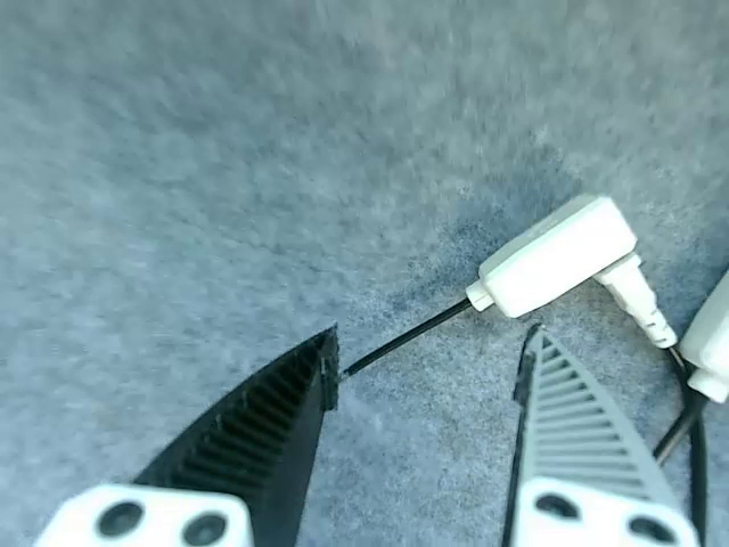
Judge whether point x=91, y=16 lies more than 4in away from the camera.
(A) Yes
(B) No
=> A
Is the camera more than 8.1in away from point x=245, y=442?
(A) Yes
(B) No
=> B
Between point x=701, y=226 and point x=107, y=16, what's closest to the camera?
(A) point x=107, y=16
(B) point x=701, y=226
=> B
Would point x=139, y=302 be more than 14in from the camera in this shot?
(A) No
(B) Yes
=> A
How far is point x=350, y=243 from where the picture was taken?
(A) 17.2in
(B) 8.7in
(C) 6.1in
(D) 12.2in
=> B
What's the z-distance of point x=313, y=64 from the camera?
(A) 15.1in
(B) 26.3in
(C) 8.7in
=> C
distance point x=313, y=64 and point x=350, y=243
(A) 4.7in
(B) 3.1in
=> B
